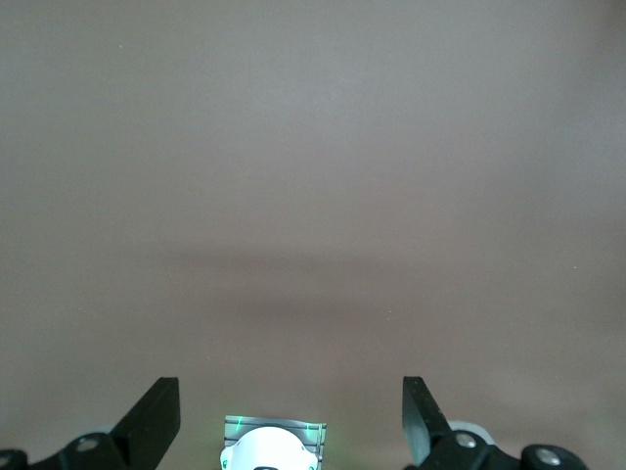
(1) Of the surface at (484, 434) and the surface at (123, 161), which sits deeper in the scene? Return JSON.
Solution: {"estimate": "surface at (484, 434)"}
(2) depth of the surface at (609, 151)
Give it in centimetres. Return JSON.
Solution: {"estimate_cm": 63.0}
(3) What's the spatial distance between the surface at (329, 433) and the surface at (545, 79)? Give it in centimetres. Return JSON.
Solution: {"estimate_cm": 73.4}
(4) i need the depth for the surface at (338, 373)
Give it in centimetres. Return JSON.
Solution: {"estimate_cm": 70.9}
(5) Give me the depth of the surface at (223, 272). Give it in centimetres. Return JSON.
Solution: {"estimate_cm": 66.3}
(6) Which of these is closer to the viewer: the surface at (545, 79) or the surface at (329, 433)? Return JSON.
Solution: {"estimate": "surface at (545, 79)"}
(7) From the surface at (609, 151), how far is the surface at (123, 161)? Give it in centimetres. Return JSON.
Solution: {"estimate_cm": 80.9}
